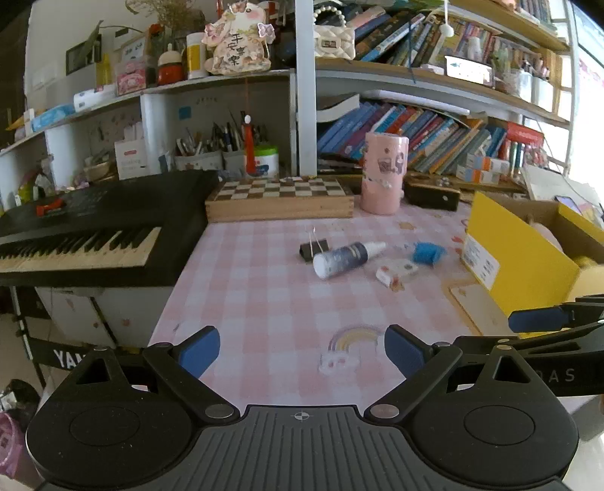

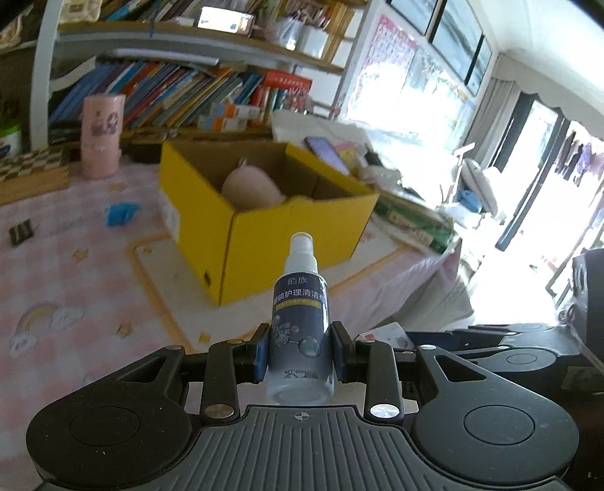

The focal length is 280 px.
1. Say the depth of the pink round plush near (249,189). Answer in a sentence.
From the viewpoint of this photo, the pink round plush near (249,189) is 40.8 centimetres away.
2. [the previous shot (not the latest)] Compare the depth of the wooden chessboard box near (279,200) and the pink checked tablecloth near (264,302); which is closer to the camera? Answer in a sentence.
Looking at the wooden chessboard box near (279,200) and the pink checked tablecloth near (264,302), the camera sits closer to the pink checked tablecloth.
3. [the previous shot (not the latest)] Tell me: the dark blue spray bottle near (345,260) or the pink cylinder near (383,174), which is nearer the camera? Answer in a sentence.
Of the two, the dark blue spray bottle near (345,260) and the pink cylinder near (383,174), the one nearest the camera is the dark blue spray bottle.
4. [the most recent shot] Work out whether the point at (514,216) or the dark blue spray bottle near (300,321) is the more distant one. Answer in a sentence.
Between the point at (514,216) and the dark blue spray bottle near (300,321), the one lying at greater depth is the point at (514,216).
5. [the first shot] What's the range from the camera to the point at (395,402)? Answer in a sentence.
The z-distance from the camera to the point at (395,402) is 6.3 centimetres.
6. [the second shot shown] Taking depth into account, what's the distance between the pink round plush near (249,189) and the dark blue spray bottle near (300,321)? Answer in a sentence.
The direct distance between the pink round plush near (249,189) and the dark blue spray bottle near (300,321) works out to 32.2 centimetres.
